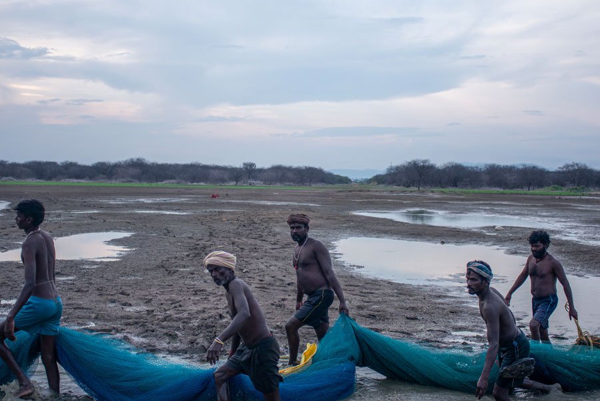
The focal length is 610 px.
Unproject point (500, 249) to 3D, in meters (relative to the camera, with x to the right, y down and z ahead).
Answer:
(6.00, 1.46, 18.30)

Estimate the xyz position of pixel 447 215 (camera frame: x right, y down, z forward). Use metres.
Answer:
(7.89, 0.79, 32.58)

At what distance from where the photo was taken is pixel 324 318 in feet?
22.4

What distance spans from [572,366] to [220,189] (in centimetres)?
6817

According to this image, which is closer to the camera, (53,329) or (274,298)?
(53,329)

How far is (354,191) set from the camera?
7185 centimetres

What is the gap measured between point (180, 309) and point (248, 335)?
4.34 m

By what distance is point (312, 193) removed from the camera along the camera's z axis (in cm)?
6676

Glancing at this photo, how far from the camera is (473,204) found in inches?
1739

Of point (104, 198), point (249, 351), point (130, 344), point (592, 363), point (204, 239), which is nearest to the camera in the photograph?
point (249, 351)

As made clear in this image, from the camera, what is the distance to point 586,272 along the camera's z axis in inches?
559

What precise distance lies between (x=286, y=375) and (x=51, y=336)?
2236 millimetres

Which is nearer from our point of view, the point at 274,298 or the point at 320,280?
the point at 320,280

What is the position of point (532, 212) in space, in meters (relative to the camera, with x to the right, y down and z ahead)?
(13.47, 0.70, 35.37)

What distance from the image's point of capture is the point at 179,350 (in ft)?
24.5

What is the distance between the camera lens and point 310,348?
643 centimetres

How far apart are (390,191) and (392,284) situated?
206 ft

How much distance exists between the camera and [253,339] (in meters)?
5.26

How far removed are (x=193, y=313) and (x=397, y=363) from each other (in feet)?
12.4

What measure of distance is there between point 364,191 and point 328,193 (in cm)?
779

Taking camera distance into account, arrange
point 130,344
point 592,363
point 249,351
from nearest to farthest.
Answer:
1. point 249,351
2. point 592,363
3. point 130,344

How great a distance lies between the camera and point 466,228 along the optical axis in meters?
24.5

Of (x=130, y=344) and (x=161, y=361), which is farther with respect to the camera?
(x=130, y=344)
